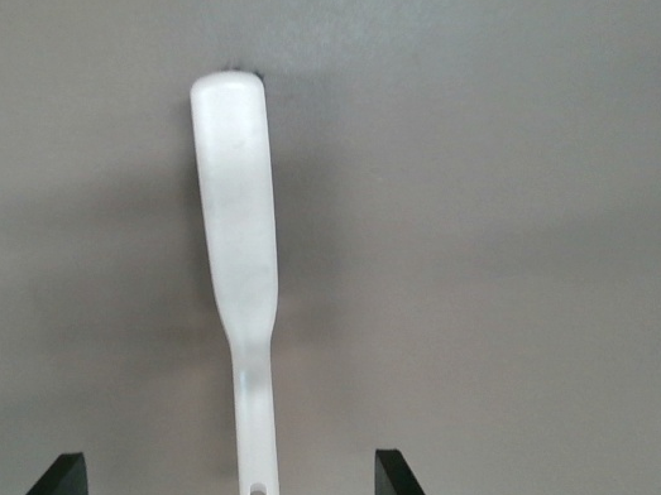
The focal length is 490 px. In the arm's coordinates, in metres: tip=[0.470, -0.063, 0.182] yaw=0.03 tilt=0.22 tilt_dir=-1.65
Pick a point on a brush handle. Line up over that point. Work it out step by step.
Brush handle: pixel (257, 483)
Going straight down, the gripper lands at: (247, 306)
Error right in the image ≈ 0.005 m
Error up in the image ≈ -0.102 m
Image right, in the arm's axes = (cos(yaw), sin(yaw)) = (cos(0.03), sin(0.03)) = (1.000, 0.030)
Image up, in the arm's axes = (-sin(yaw), cos(yaw)) = (-0.030, 1.000)
Move = error right · image right + error up · image up = 0.005 · (1.000, 0.030) + (-0.102) · (-0.030, 1.000) = (0.008, -0.102) m
Target = tip + move = (0.470, -0.063) + (0.008, -0.102) = (0.478, -0.165) m
Length of the move = √(0.008² + (-0.102)²) = 0.102 m
Lined up before moving (within 0.02 m)? 0.102 ≥ 0.02, so no
